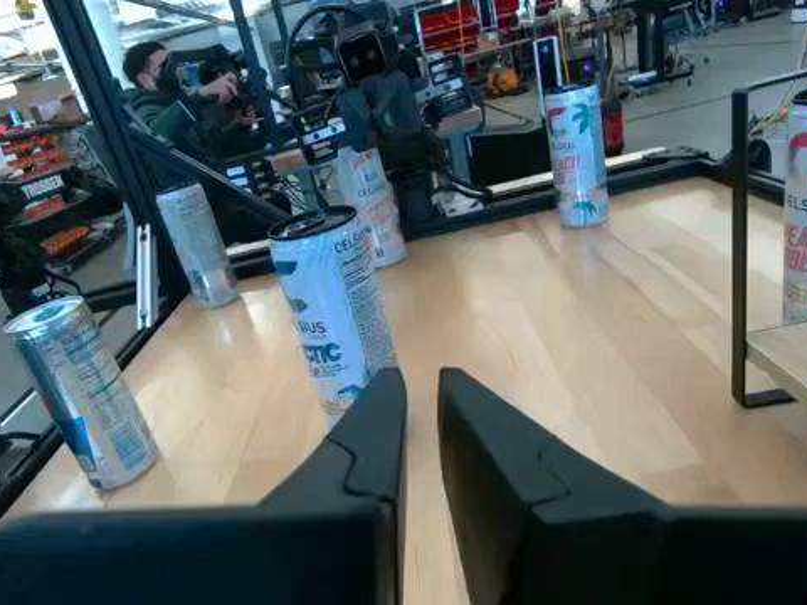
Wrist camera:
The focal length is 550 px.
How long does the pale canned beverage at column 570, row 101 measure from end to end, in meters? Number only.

0.155

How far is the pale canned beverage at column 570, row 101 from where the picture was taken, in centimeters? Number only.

57.7

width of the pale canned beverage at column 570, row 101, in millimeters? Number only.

55

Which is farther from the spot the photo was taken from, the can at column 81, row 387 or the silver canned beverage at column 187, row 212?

silver canned beverage

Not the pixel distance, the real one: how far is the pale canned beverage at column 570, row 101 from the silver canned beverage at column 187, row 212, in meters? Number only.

0.448

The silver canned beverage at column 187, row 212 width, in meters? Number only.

0.055

